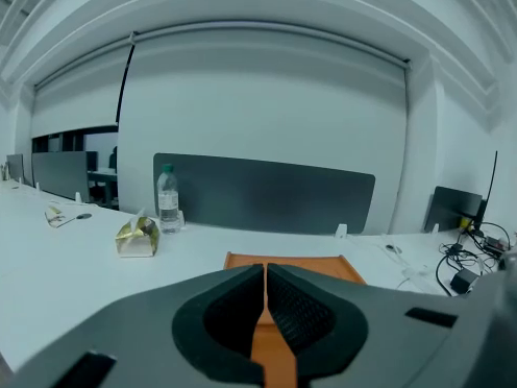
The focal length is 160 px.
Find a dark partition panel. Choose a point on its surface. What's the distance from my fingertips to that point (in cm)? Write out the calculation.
Where the fingertips would meet: pixel (274, 258), depth ≈ 11.0 cm
Dark partition panel: pixel (261, 193), depth ≈ 53.9 cm
Ahead = object depth - fingertip depth = 53.9 - 11.0 = 42.9 cm
Right of the fingertips ≈ -1.6 cm
Down from the fingertips ≈ -2.8 cm
Total distance = sqrt(ahead^2 + right^2 + down^2) = sqrt(42.9^2 + (-1.6)^2 + (-2.8)^2) = 43.0 cm
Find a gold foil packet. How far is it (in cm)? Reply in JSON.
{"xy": [137, 238], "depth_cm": 32.9}
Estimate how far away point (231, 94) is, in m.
0.732
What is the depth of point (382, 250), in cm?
47.9
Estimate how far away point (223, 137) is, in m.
0.766
